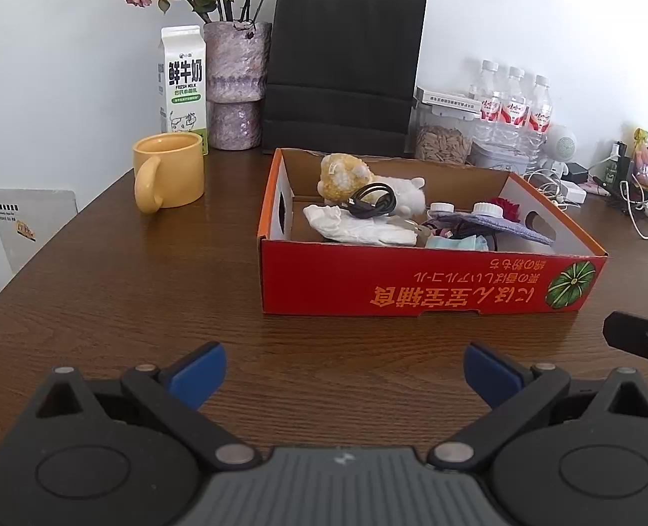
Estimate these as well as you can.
1. If you measured straight from the yellow mug located at (168, 177) to pixel (226, 200) with a ruler, what would you get?
Roughly 86 millimeters.
2. How far does the camera sit from the crumpled white cloth located at (348, 224)?
Roughly 345 millimeters.
3. Which is further into the scene, the yellow mug located at (168, 177) or the red cardboard box located at (413, 289)?
The yellow mug.
4. please estimate depth for pixel (226, 200)
Roughly 475 millimeters.
5. Who's closer to the camera, the purple pouch located at (493, 224) or the yellow-white plush toy located at (348, 177)?
The purple pouch.
6. Is it pixel (589, 270) or pixel (142, 406) that's farther from the camera?
Pixel (589, 270).
7. Judging by depth only, is pixel (304, 371) nearer to the viewer than pixel (68, 210)? Yes or no?
Yes.
